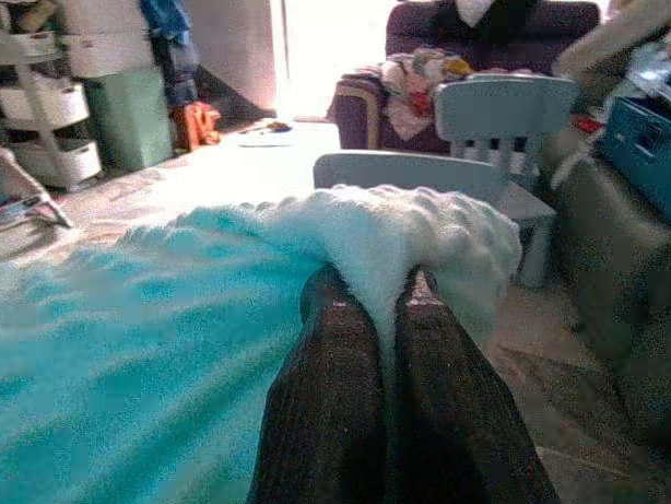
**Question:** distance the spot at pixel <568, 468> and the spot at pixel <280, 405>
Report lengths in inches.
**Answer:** 41.2 in

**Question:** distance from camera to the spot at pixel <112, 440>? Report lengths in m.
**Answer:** 0.084 m

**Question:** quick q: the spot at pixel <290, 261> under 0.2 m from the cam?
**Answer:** yes

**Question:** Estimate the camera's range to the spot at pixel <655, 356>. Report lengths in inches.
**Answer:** 34.6 in

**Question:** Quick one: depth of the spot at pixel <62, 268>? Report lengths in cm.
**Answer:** 14.8 cm

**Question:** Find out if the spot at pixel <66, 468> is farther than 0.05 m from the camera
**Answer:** yes

